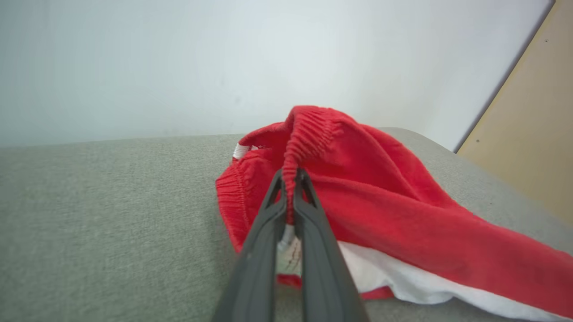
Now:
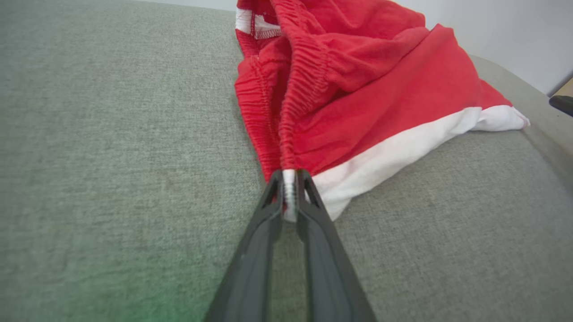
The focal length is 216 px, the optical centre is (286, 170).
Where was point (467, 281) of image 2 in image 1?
out of view
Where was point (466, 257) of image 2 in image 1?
out of view
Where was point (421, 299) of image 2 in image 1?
out of view
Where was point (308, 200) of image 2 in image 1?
on the gripper
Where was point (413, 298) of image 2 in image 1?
out of view
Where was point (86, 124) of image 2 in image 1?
out of view
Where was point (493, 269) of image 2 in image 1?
out of view
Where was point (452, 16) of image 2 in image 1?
[368, 95]
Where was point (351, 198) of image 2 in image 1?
out of view
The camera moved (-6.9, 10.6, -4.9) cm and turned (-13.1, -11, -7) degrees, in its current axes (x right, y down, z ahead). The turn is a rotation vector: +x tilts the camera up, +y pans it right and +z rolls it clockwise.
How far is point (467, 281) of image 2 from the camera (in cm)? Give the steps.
In image 1: out of view, so can't triangulate
Estimated depth ≈ 10.6 cm
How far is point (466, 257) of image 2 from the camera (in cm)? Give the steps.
In image 1: out of view, so can't triangulate
Estimated depth ≈ 11.3 cm
